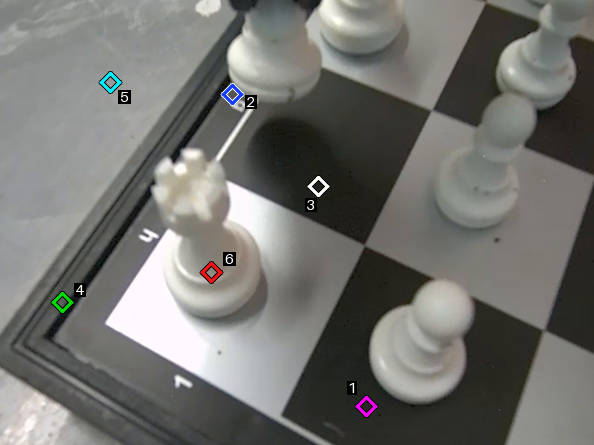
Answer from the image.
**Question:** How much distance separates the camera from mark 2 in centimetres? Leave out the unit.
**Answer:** 12.7

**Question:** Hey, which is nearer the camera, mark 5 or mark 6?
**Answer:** mark 6

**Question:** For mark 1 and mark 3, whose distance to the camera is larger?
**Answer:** mark 3

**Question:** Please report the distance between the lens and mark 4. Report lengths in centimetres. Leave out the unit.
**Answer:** 9.9

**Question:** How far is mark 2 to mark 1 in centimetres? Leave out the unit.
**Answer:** 7.1

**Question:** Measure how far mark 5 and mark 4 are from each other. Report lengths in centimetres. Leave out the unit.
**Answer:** 7.5

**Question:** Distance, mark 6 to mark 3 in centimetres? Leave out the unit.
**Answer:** 3.2

